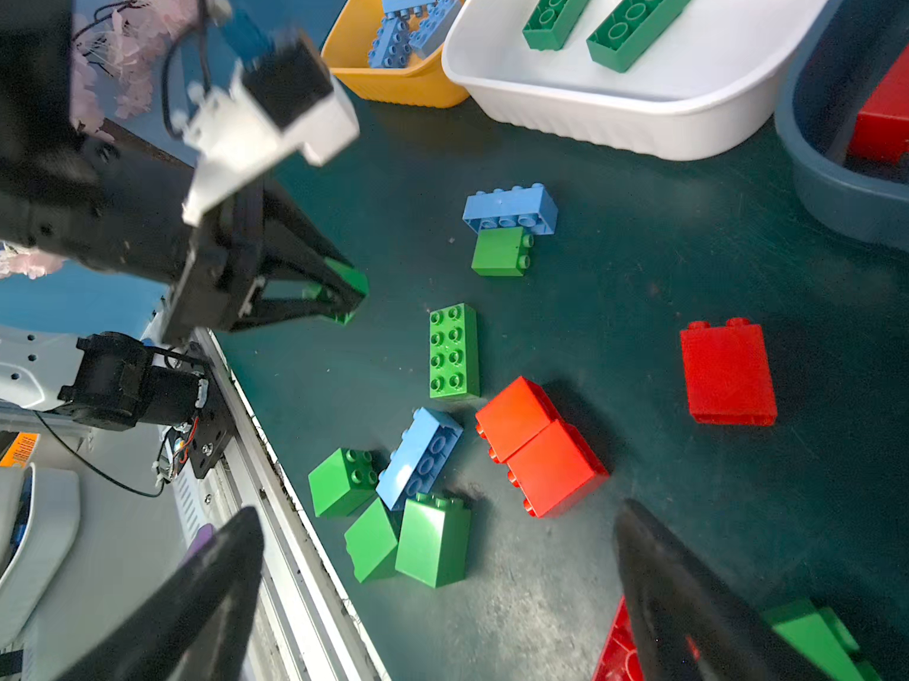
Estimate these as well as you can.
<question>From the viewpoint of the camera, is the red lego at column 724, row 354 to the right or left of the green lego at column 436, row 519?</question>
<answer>right</answer>
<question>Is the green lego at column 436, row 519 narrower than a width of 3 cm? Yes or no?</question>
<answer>no</answer>
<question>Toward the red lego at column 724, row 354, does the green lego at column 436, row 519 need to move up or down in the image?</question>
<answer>up</answer>
